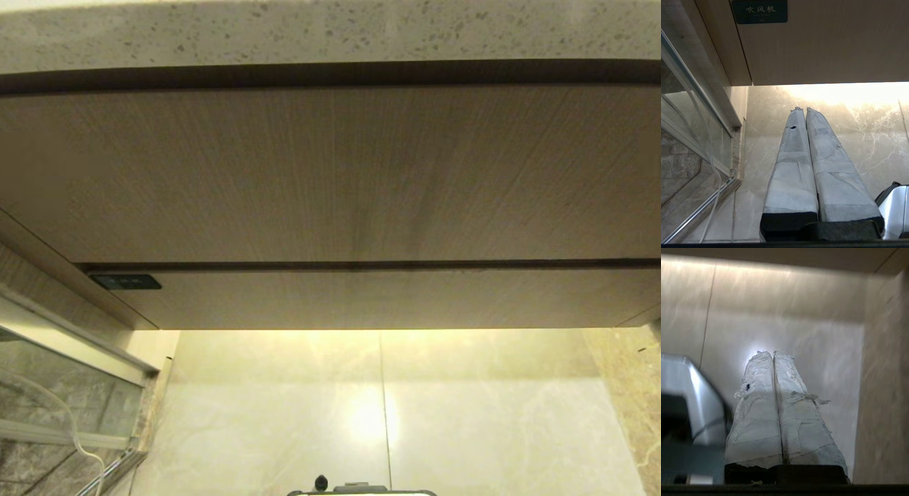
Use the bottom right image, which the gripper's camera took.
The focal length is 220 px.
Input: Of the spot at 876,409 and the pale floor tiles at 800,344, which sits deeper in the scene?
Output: pale floor tiles at 800,344
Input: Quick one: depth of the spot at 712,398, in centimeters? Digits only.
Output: 54.2
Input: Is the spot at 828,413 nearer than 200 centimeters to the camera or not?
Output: Yes
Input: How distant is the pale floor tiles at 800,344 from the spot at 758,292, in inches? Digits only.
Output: 9.9
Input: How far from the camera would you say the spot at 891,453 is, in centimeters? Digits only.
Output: 59.9
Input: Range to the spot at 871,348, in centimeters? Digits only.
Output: 77.1
